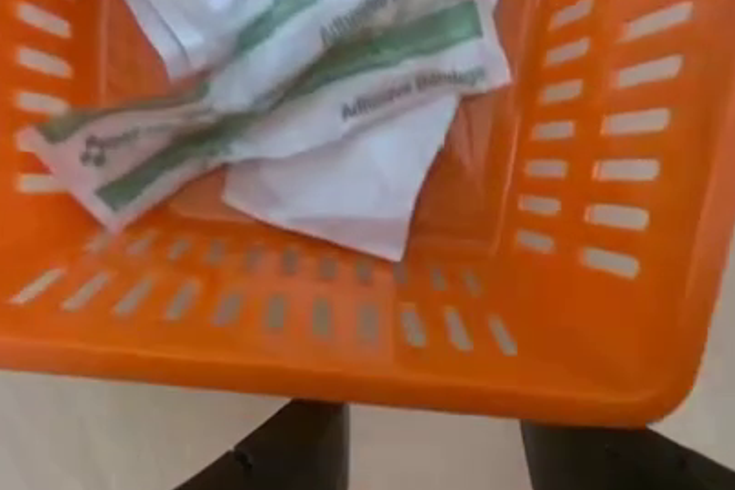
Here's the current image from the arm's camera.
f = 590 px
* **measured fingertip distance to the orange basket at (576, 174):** 2 inches
